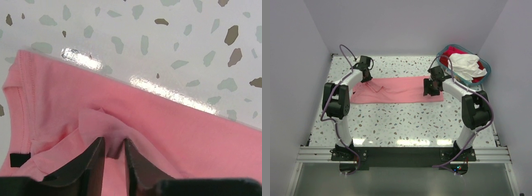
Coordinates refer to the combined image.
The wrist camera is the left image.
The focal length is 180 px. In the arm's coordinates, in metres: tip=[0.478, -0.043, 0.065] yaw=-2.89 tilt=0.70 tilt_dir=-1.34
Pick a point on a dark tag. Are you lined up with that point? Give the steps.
Dark tag: at (19, 160)
Going straight down, the gripper lands at: (114, 130)
Offset right in the image ≈ -0.104 m
Offset up in the image ≈ -0.036 m
Image right, in the arm's axes = (cos(yaw), sin(yaw)) = (cos(-2.89), sin(-2.89)) = (-0.969, -0.249)
Image up, in the arm's axes = (-sin(yaw), cos(yaw)) = (0.249, -0.969)
Move = offset right × image right + offset up × image up = -0.104 × (-0.969, -0.249) + (-0.036) × (0.249, -0.969) = (0.092, 0.061) m
New position = tip + move = (0.478, -0.043) + (0.092, 0.061) = (0.570, 0.018) m
Length of the move = √(0.092² + 0.061²) = 0.110 m
Lined up (within 0.02 m)? 0.110 ≥ 0.02, so no
